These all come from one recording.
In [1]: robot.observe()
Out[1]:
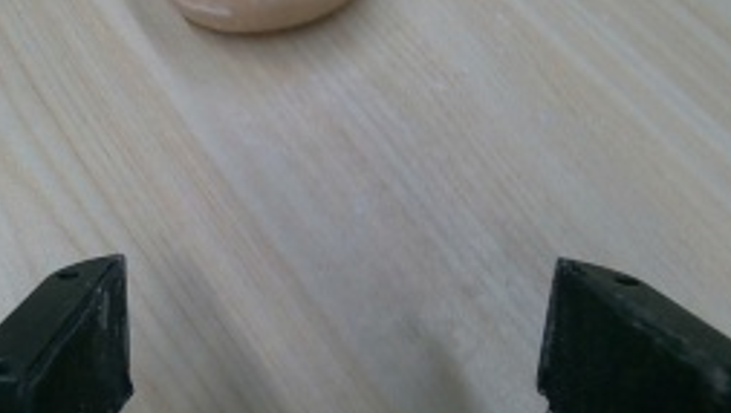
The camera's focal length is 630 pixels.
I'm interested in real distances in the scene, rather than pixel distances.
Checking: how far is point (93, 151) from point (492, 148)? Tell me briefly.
roughly 0.088 meters

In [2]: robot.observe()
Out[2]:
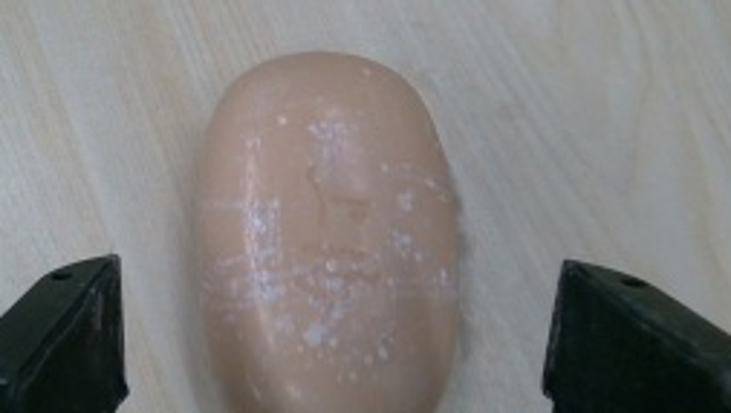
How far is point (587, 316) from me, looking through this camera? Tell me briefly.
Close to 0.089 meters.

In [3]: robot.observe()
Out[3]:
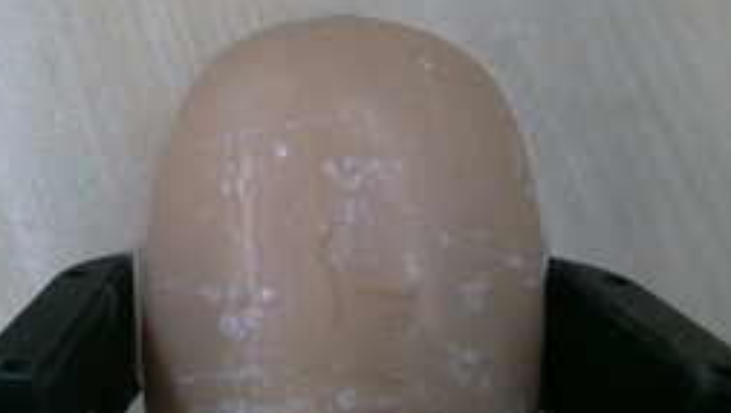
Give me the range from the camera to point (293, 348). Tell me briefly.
0.069 meters, roughly.

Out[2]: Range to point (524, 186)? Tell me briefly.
0.170 meters, roughly.

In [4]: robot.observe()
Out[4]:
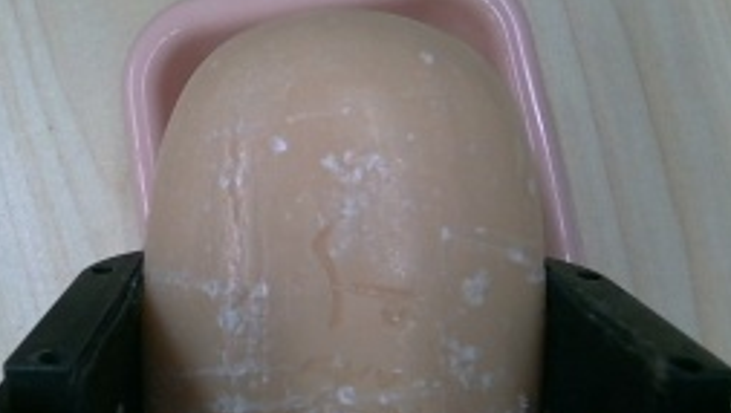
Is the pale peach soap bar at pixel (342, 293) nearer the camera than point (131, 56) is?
Yes

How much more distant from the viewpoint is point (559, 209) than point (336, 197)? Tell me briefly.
Point (559, 209) sits 0.063 meters further back.

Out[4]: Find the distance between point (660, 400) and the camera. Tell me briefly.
Close to 0.068 meters.

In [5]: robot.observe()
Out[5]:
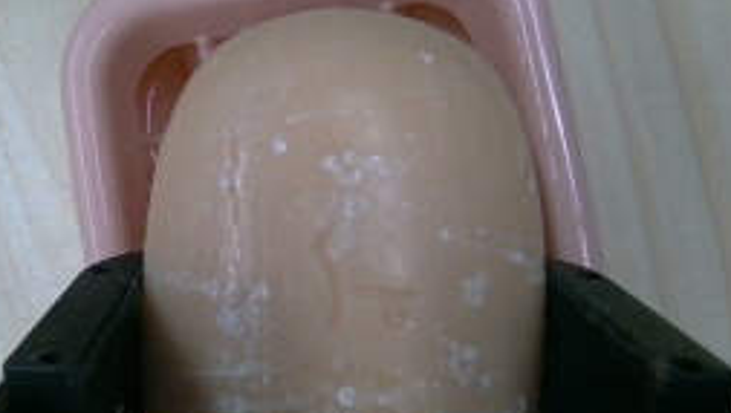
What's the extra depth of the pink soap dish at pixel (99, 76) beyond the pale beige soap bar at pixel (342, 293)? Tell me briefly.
The gap is 0.034 meters.

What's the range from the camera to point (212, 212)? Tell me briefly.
Estimated at 0.073 meters.

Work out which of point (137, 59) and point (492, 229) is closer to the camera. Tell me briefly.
That would be point (492, 229).

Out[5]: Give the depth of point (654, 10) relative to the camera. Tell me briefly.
0.151 meters.

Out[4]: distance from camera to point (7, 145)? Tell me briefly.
0.152 meters or so.

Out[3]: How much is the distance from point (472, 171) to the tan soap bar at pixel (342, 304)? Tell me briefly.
It comes to 0.023 meters.

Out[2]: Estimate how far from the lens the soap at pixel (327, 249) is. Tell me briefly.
It's roughly 0.131 meters from the lens.

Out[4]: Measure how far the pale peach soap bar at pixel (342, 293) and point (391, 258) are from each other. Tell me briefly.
approx 0.007 meters

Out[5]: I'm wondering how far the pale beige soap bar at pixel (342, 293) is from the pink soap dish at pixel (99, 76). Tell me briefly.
Around 0.063 meters.

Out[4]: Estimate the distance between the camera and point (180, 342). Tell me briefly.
Depth: 0.072 meters.

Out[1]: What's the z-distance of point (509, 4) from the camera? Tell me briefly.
Point (509, 4) sits about 0.159 meters away.

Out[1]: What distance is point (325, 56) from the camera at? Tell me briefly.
The camera is 0.147 meters from point (325, 56).

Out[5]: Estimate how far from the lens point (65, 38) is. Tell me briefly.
Its depth is about 0.136 meters.

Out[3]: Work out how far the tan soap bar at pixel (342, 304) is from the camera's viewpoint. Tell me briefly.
About 0.070 meters.

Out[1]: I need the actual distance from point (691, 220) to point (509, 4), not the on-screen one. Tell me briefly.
Looks like 0.064 meters.

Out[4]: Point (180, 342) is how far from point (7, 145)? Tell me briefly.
I get 0.112 meters.

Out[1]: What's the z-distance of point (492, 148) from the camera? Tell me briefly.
0.145 meters.

